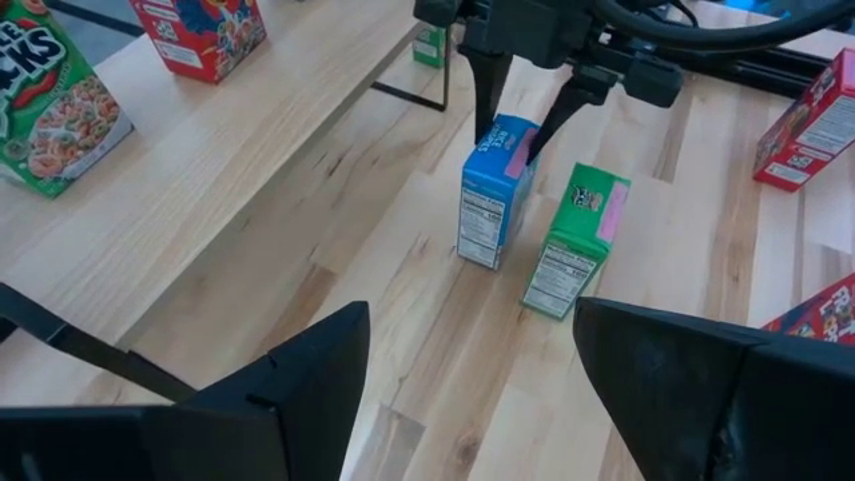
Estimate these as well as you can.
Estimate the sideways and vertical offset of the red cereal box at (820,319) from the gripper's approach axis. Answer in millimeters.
right 262 mm, down 97 mm
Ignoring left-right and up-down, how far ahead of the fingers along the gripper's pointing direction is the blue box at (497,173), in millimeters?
214 mm
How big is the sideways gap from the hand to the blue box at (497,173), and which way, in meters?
right 0.036 m
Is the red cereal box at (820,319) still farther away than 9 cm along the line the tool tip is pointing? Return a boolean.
true
